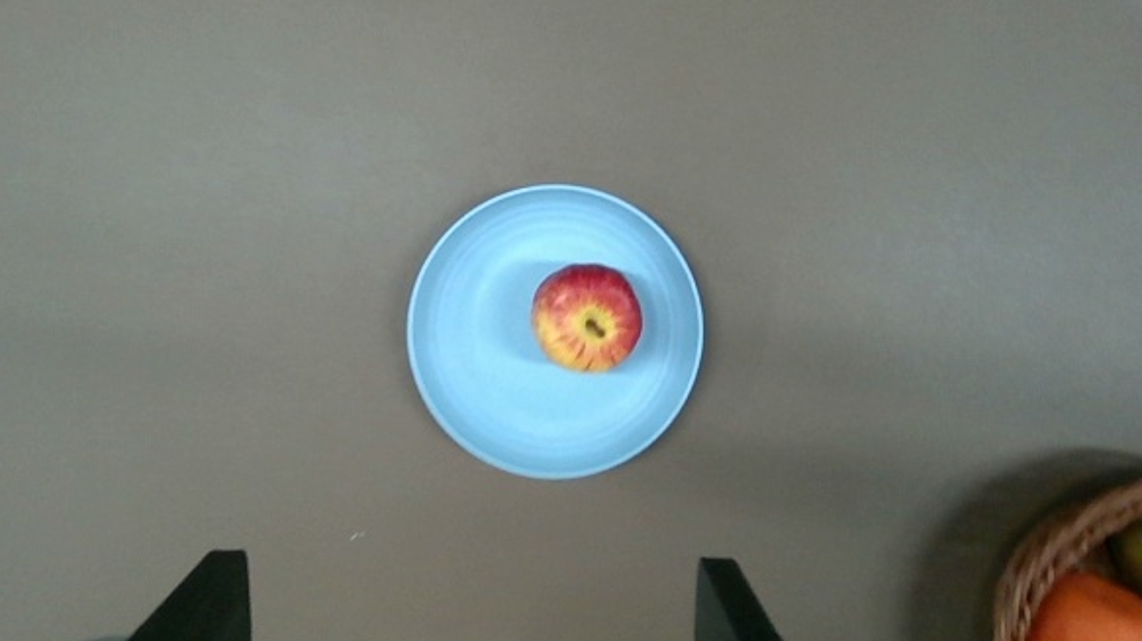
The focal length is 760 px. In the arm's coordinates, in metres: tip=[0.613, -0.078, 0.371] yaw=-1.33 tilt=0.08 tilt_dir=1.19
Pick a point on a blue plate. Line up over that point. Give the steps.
Blue plate: pixel (539, 418)
Going straight down, the gripper lands at: (540, 379)
Error right in the image ≈ -0.002 m
Error up in the image ≈ -0.027 m
Image right, in the arm's axes = (cos(yaw), sin(yaw)) = (cos(-1.33), sin(-1.33)) = (0.238, -0.971)
Image up, in the arm's axes = (-sin(yaw), cos(yaw)) = (0.971, 0.238)
Move = error right · image right + error up · image up = -0.002 · (0.238, -0.971) + (-0.027) · (0.971, 0.238) = (-0.027, -0.004) m
Target = tip + move = (0.613, -0.078) + (-0.027, -0.004) = (0.586, -0.082) m
Distance to move = √((-0.027)² + (-0.004)²) = 0.027 m
Lined up to begin with (within 0.02 m)? 0.027 ≥ 0.02, so no
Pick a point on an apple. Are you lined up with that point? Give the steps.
Apple: pixel (586, 310)
Going straight down, the gripper lands at: (540, 379)
Error right in the image ≈ 0.032 m
Error up in the image ≈ 0.051 m
Image right, in the arm's axes = (cos(yaw), sin(yaw)) = (cos(-1.33), sin(-1.33)) = (0.238, -0.971)
Image up, in the arm's axes = (-sin(yaw), cos(yaw)) = (0.971, 0.238)
Move = error right · image right + error up · image up = 0.032 · (0.238, -0.971) + 0.051 · (0.971, 0.238) = (0.057, -0.019) m
Target = tip + move = (0.613, -0.078) + (0.057, -0.019) = (0.670, -0.097) m
Distance to move = √(0.057² + (-0.019)²) = 0.060 m
Lined up (within 0.02 m)? 0.060 ≥ 0.02, so no
